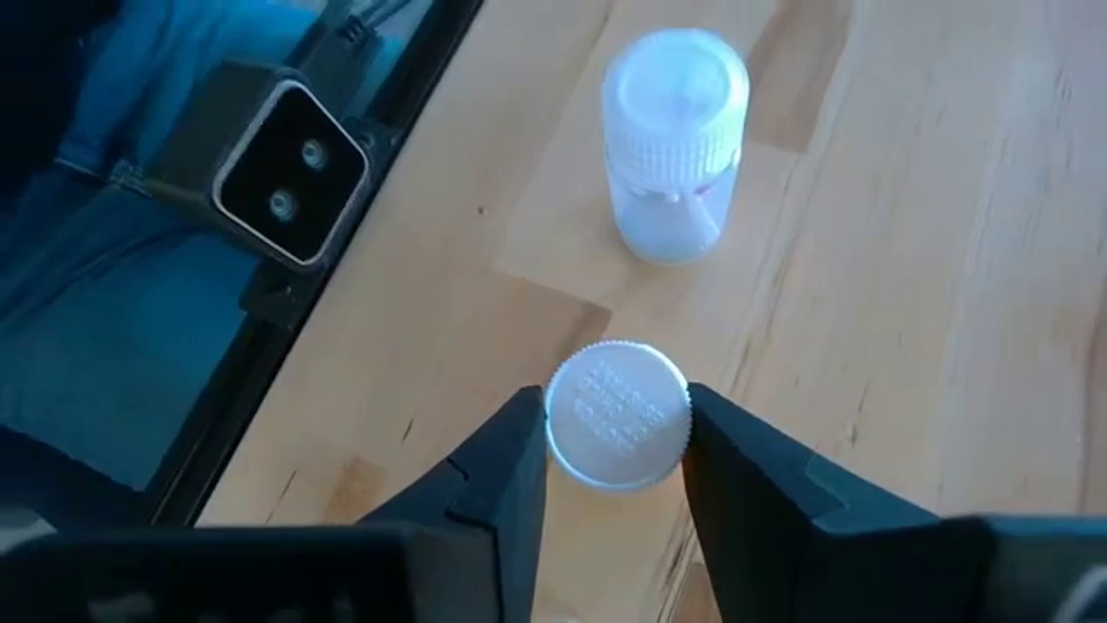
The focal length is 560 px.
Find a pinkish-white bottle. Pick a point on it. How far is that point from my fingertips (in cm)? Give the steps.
Where the fingertips would meet: pixel (620, 407), depth ~ 10.9 cm
Pinkish-white bottle: pixel (675, 142), depth ~ 12.3 cm
Ahead = object depth - fingertip depth = 12.3 - 10.9 = 1.4 cm
Right of the fingertips ~ 1.3 cm
Down from the fingertips ~ -5.5 cm
Total distance = sqrt(ahead**2 + right**2 + down**2) = sqrt(1.4**2 + 1.3**2 + (-5.5)**2) = 5.8 cm
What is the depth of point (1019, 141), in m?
0.17
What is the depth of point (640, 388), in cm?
9.9
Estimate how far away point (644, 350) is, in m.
0.10
